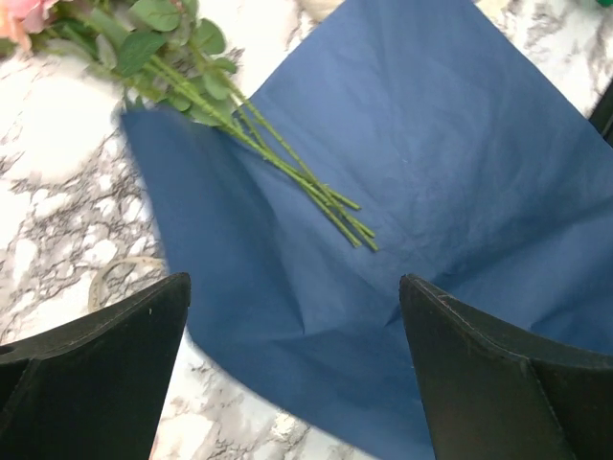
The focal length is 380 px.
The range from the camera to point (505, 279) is 43 cm.
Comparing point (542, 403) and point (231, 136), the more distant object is point (231, 136).
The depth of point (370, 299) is 40 cm.
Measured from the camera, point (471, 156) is 43 cm away.
